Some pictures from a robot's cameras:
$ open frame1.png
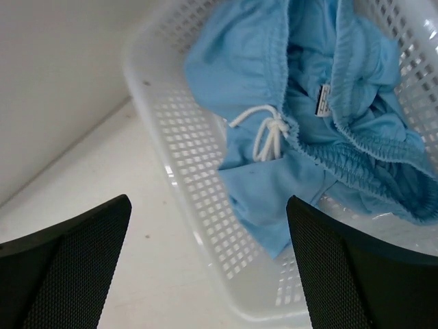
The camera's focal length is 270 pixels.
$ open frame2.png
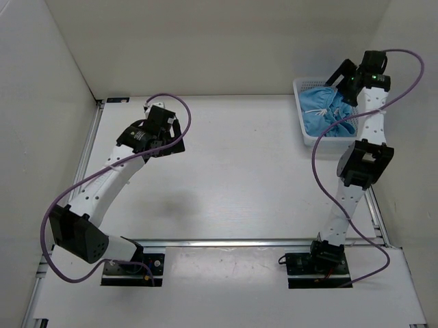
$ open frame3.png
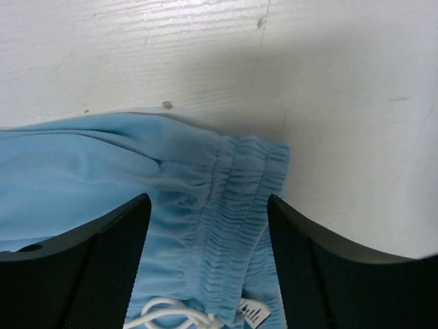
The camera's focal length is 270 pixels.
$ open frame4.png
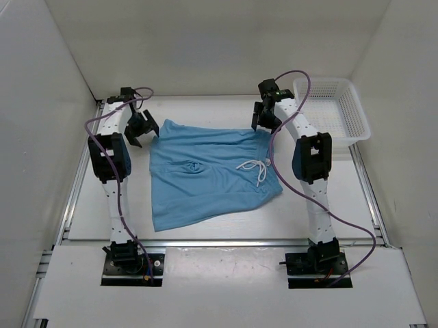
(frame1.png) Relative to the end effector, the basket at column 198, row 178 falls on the left.
